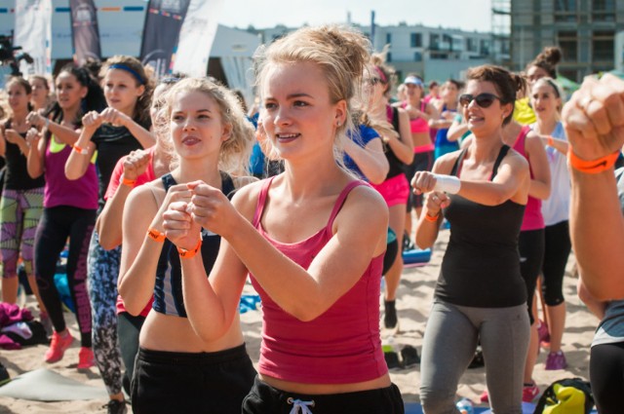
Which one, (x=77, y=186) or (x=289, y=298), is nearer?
(x=289, y=298)

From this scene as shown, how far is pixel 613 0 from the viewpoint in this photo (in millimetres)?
51656

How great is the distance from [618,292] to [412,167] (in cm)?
791

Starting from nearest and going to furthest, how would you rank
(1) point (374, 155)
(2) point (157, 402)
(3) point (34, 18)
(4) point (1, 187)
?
(2) point (157, 402)
(1) point (374, 155)
(4) point (1, 187)
(3) point (34, 18)

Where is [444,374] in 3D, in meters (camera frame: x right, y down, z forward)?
(0.61, 0.77, 3.50)

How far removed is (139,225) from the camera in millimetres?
3004

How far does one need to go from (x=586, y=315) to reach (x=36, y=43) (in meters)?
7.73

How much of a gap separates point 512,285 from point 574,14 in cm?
5280

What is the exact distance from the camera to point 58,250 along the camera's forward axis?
5.86m

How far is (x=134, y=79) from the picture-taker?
492 cm

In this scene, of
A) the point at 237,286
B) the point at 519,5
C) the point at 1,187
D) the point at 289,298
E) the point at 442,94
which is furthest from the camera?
the point at 519,5

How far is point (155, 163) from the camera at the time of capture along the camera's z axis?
3.66 m

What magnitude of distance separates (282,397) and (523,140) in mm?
2868

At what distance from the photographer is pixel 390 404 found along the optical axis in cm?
225

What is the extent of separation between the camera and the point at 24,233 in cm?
662

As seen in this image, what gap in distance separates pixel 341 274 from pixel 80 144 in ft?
10.9

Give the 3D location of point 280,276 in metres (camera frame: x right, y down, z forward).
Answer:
(-0.08, 0.17, 1.87)

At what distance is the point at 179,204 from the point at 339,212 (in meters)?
0.46

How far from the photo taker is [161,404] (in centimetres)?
283

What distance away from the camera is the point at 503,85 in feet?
13.4

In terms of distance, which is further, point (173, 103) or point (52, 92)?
point (52, 92)

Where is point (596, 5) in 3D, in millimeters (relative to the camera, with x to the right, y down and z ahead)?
(19539, -13875, 52469)
